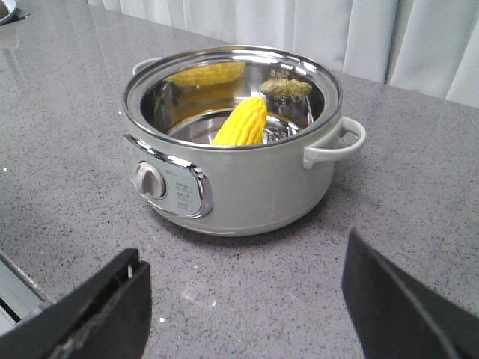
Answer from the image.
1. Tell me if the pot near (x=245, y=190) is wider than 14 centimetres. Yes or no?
Yes
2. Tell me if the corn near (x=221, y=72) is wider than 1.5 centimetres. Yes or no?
Yes
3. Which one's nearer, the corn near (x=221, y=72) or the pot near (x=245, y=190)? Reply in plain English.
Going with the pot.
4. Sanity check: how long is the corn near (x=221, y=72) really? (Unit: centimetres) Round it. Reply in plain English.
I'd say 10 centimetres.
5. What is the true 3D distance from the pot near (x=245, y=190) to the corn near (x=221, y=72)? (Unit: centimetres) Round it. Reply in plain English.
Just about 21 centimetres.
